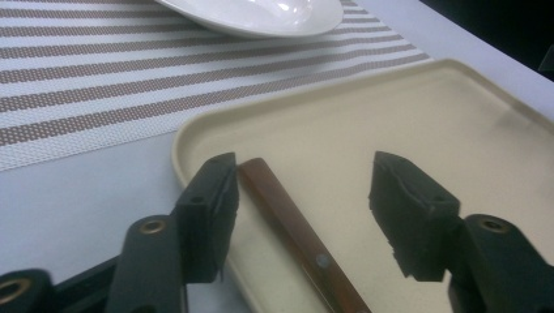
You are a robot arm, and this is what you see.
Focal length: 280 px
Does the brown wooden handle at [294, 235] appear closer to the camera than the surface at [510, 69] in this picture? (Use "unknown" if it's out of view.)
Yes

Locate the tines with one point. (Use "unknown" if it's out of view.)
unknown

does the camera sit more than 56 millimeters from the surface at [92, 223]
Yes

Checking: how far is the surface at [204, 180] from my camera right now? Answer in a sentence.
The distance between the camera and the surface at [204, 180] comes out to 80 millimeters.

